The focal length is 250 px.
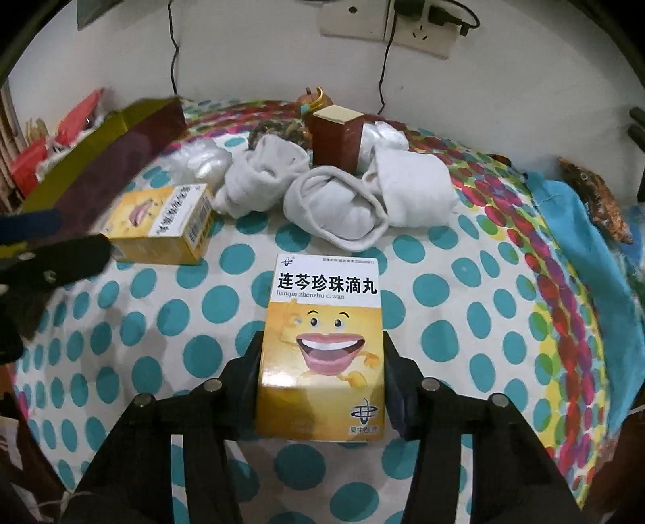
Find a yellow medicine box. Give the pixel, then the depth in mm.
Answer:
[323, 347], 98 mm

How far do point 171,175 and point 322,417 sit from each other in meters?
0.25

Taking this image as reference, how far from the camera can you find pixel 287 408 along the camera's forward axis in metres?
0.09

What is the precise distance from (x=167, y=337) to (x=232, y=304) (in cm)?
4.7

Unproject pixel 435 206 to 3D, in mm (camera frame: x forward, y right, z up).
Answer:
(146, 74, 44)

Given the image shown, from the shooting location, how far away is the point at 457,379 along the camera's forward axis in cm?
12.0

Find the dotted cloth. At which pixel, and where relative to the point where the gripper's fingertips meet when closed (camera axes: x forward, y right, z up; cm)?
(464,323), offset (0.9, 9.0, 0.5)

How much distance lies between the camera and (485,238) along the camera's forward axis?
0.589 ft

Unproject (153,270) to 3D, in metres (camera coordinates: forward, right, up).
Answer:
(0.150, -0.121, 0.002)

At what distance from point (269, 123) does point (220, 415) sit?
19.1 cm

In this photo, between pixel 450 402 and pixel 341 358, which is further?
pixel 341 358

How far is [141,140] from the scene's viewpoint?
196 millimetres

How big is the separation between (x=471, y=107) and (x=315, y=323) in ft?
1.12

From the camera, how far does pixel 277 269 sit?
0.12 m

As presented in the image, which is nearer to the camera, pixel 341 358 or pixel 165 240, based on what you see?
pixel 341 358

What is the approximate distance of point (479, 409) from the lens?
62mm

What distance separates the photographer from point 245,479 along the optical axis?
8.9cm

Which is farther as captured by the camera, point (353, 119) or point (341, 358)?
point (353, 119)

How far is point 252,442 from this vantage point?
10.0 centimetres
